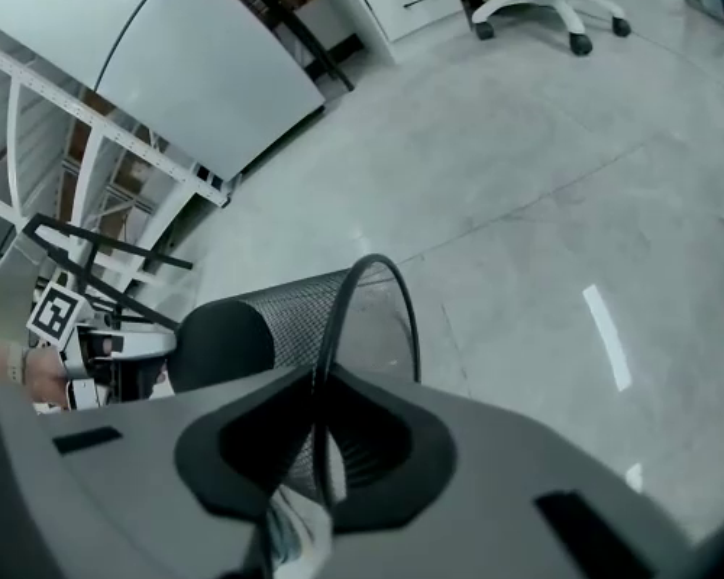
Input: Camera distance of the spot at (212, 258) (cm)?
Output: 70.0 centimetres
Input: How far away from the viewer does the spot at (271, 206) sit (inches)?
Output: 23.7 inches
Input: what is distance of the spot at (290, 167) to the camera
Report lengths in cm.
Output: 62.5 centimetres
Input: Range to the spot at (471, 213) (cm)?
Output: 32.6 centimetres
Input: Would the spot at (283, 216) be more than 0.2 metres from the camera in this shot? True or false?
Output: true
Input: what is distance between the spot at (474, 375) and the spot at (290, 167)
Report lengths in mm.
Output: 730 millimetres
